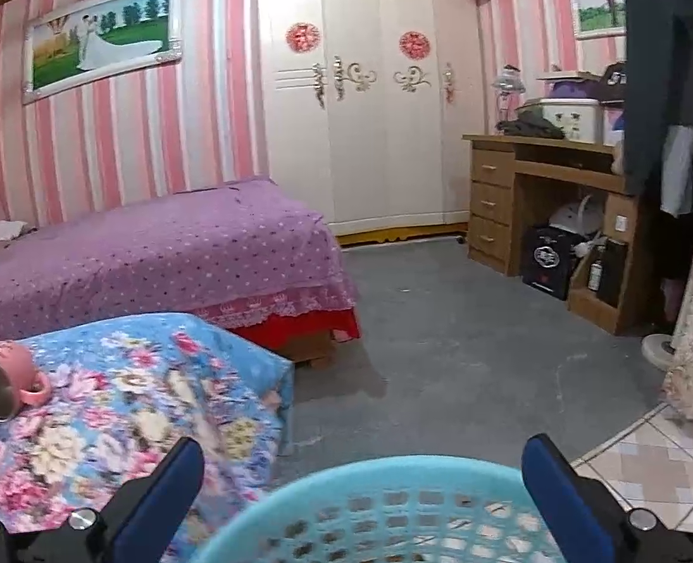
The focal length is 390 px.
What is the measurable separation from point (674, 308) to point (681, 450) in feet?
2.39

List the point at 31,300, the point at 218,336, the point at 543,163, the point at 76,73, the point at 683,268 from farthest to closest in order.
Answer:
the point at 76,73
the point at 543,163
the point at 683,268
the point at 31,300
the point at 218,336

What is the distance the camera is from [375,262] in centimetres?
226.9

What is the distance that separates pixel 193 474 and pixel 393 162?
2569 millimetres

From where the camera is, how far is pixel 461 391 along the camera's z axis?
107.8 centimetres

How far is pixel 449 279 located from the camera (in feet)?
6.37

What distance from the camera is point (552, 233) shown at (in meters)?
1.65

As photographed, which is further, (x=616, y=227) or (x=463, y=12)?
(x=463, y=12)

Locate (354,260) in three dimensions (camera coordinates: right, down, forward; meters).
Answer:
(0.049, -0.123, 2.327)

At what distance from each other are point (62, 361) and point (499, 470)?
457 millimetres

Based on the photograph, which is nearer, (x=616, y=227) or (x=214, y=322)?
(x=214, y=322)

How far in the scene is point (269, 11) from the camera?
1951 mm

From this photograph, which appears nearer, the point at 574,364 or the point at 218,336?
the point at 218,336

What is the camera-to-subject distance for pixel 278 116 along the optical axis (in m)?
2.18

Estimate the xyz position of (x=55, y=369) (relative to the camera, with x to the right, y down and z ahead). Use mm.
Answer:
(-336, 89, 348)

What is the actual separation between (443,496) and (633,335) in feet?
4.95

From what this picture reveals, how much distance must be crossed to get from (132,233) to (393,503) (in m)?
1.25

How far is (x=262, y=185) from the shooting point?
1.99 m

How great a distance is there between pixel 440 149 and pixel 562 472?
107.30 inches

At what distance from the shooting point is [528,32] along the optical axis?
78.00 inches

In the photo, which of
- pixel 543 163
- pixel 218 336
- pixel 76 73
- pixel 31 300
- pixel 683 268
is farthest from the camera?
pixel 76 73

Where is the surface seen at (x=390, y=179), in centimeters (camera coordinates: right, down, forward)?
(28.9, -68.3, 252.7)

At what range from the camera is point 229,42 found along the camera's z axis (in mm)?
2443
